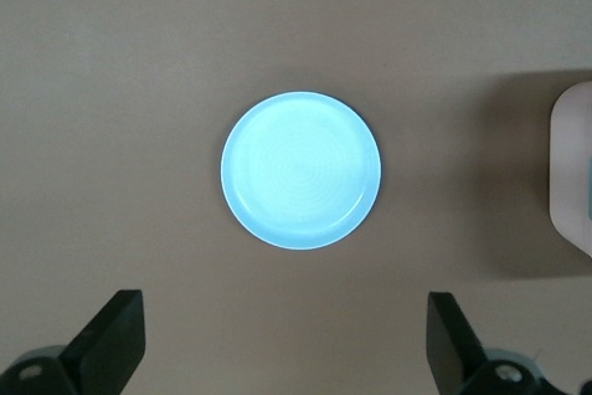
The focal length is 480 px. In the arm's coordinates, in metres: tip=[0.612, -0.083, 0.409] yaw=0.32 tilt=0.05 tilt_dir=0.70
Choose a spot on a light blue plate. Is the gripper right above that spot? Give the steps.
Light blue plate: pixel (302, 157)
Where the gripper would land: (292, 165)
Gap right in the picture ~ 0.012 m
Gap up in the picture ~ 0.010 m
Picture right, in the arm's axes = (cos(yaw), sin(yaw)) = (cos(0.32), sin(0.32)) = (0.949, 0.315)
Picture up, in the arm's axes = (-sin(yaw), cos(yaw)) = (-0.315, 0.949)
Move = gap right * picture right + gap up * picture up = 0.012 * (0.949, 0.315) + 0.010 * (-0.315, 0.949) = (0.008, 0.013) m
Target = tip + move = (0.612, -0.083) + (0.008, 0.013) = (0.620, -0.070) m
Length of the move = sqrt(0.008**2 + 0.013**2) = 0.015 m
Lined up (within 0.02 m)? 0.015 < 0.02, so yes
